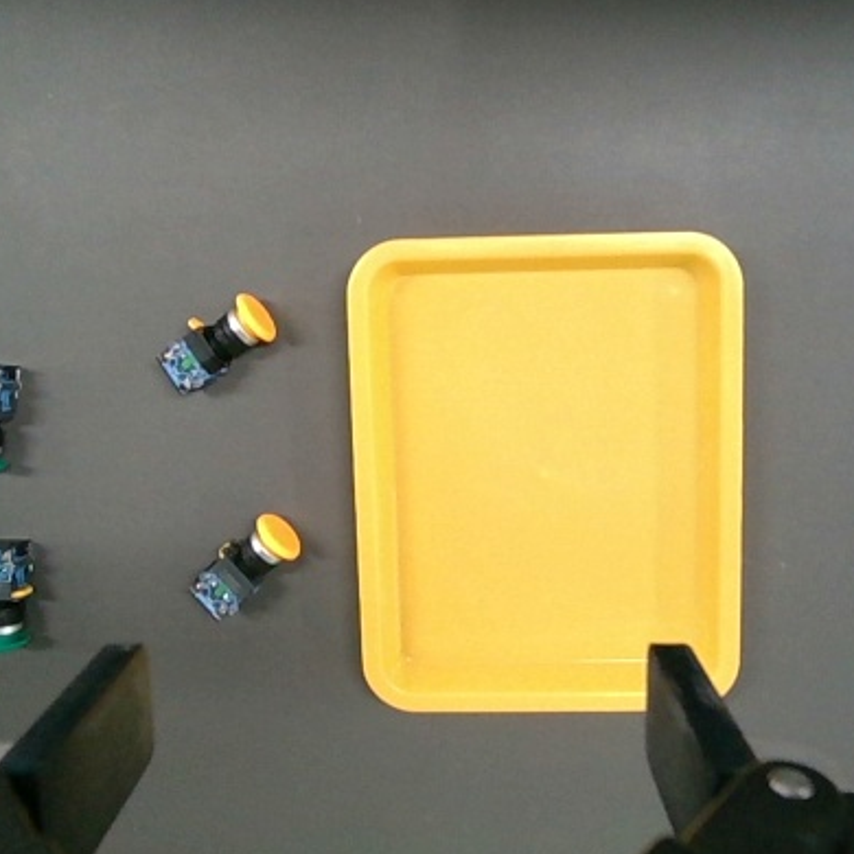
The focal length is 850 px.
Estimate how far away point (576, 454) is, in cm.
60.8
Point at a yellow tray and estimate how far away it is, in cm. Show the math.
Pixel: (546, 384)
Edges: (543, 238), (555, 711)
Apparent size = sqrt((555 - 543)^2 + (711 - 238)^2) = 473 px
Actual size: about 33.5 cm
Distance = focal length * actual size / apparent size = 850 * 33.5 / 473 = 60.2 cm
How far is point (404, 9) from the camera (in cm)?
58.8
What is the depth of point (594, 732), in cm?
63.0
